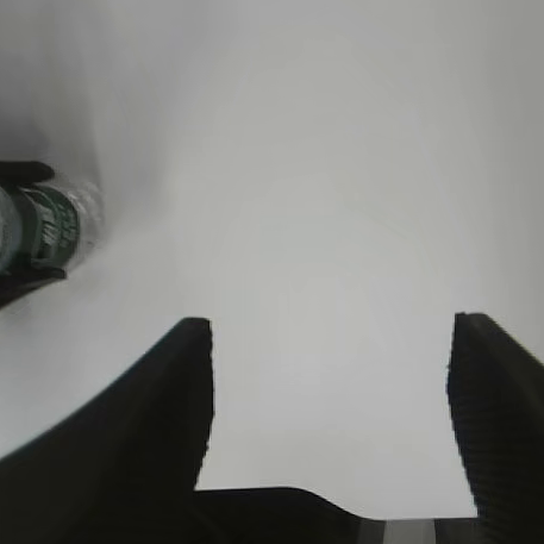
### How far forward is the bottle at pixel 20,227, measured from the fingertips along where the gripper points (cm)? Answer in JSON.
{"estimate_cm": 18.6}

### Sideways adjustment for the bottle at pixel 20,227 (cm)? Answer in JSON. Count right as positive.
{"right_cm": -15.9}

